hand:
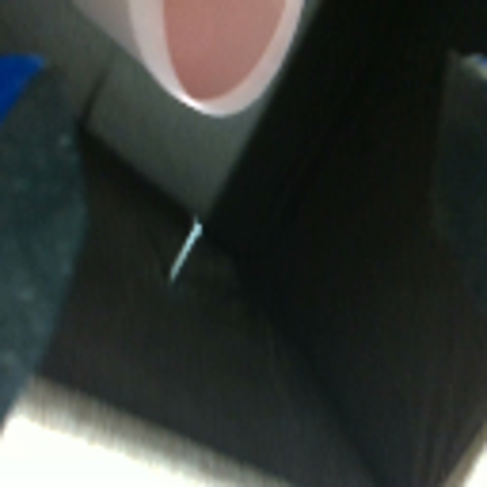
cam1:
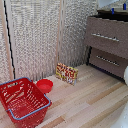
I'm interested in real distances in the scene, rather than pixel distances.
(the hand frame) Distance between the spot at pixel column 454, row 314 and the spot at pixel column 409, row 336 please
The distance is about 2.3 cm.
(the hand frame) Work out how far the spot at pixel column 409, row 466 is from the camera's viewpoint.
I'd estimate 22.4 cm.
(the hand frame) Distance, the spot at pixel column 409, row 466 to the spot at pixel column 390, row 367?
Approximately 3.6 cm.
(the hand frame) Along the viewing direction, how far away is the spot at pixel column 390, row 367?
24.0 cm.
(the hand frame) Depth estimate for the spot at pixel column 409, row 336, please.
About 23.7 cm.
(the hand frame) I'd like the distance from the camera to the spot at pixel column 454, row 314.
22.7 cm from the camera.
